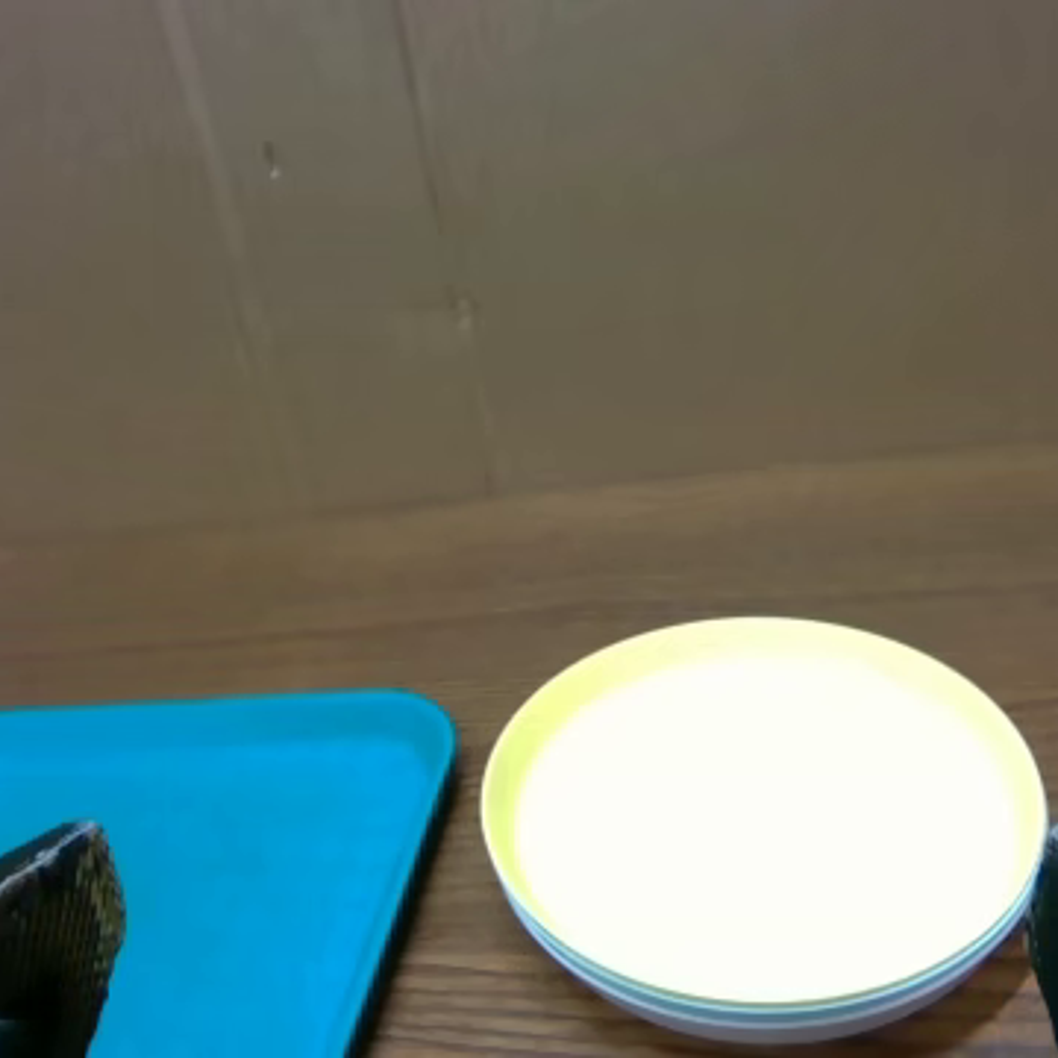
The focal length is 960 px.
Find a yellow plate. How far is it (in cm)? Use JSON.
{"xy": [765, 818], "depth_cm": 32.8}
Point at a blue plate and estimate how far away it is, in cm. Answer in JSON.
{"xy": [263, 797], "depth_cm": 39.6}
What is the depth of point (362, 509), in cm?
66.5
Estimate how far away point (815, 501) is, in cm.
55.9
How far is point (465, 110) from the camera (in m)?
0.549
